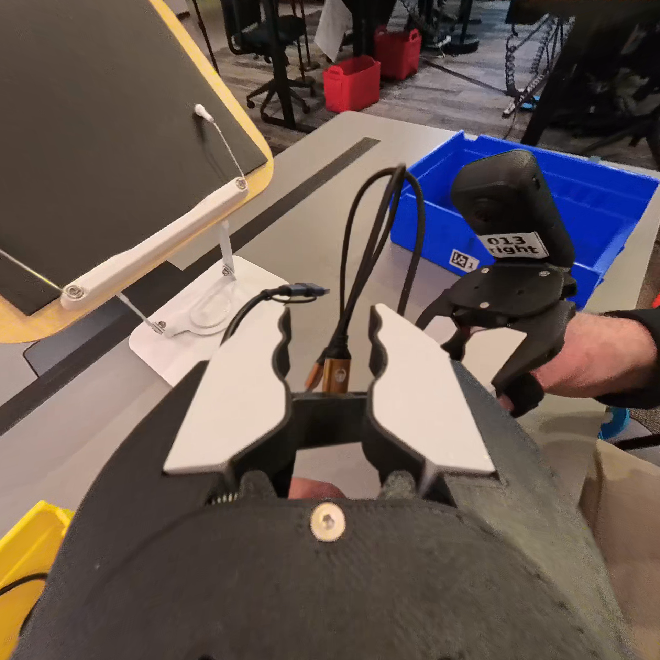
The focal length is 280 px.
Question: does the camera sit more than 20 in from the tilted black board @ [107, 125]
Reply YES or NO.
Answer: NO

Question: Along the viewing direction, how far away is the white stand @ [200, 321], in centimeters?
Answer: 41.9 cm

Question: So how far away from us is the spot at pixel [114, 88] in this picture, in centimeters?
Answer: 26.8 cm

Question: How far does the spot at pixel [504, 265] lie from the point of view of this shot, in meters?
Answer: 0.213 m

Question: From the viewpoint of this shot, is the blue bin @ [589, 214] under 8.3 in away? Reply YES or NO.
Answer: NO

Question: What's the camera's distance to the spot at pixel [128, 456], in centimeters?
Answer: 6.3 cm

